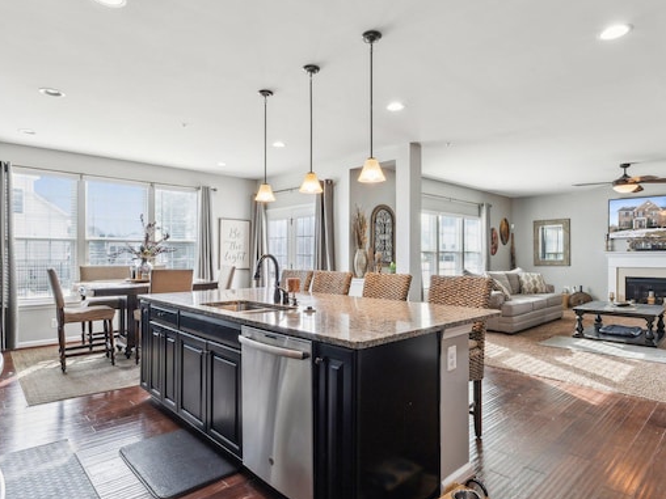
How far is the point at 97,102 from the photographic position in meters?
3.90

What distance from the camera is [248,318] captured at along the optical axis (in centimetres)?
222

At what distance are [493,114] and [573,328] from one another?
415 cm

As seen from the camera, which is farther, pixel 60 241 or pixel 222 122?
pixel 60 241

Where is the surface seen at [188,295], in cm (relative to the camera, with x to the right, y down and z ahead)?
(-117, 38, 344)

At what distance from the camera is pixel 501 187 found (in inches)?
342

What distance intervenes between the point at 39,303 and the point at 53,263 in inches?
21.3

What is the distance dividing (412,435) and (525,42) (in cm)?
252

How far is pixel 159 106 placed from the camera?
13.1 ft

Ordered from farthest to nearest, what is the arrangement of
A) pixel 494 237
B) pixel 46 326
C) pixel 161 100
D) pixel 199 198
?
1. pixel 494 237
2. pixel 199 198
3. pixel 46 326
4. pixel 161 100

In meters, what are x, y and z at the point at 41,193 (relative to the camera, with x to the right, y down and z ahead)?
(-3.83, -0.74, 5.66)

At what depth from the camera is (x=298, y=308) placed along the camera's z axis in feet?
8.92

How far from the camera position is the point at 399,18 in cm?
251

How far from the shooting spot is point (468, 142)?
5212mm

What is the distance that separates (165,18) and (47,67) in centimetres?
128

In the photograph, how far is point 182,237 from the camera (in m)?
6.89

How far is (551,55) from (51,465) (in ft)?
13.4

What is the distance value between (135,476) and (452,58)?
3310mm

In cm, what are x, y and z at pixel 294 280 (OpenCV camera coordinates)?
(-26, 21, 281)

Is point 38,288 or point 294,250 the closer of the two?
point 38,288

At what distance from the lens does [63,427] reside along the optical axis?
9.69 feet

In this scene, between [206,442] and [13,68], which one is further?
[13,68]

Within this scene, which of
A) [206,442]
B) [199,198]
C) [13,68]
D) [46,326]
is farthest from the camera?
[199,198]
